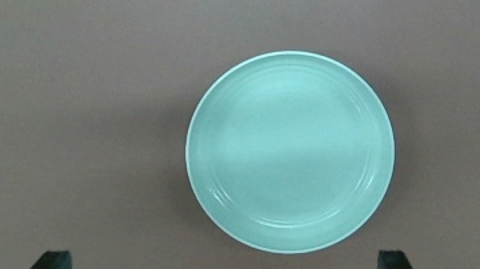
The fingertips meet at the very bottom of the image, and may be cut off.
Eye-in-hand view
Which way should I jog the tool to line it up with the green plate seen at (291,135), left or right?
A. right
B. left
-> A. right
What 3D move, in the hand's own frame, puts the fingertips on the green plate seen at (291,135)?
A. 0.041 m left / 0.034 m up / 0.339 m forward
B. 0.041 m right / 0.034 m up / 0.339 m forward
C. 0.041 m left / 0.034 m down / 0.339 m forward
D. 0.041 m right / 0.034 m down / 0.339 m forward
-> D. 0.041 m right / 0.034 m down / 0.339 m forward
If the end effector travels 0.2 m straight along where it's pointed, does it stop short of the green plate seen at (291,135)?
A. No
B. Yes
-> B. Yes
